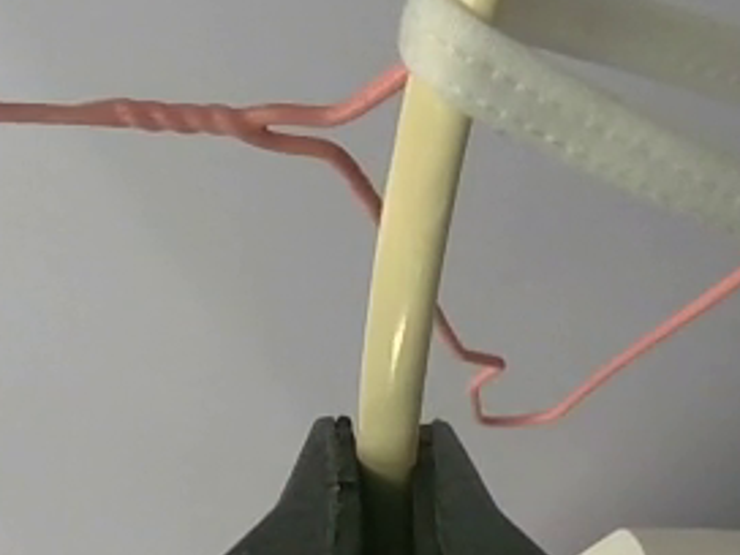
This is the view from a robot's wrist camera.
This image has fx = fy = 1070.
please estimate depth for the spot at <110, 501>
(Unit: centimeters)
64.6 cm
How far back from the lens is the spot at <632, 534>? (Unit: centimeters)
48.4 cm
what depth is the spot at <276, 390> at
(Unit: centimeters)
60.3 cm
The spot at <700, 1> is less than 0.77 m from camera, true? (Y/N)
Y
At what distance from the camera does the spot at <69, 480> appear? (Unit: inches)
24.9 in
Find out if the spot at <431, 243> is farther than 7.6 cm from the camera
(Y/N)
Y
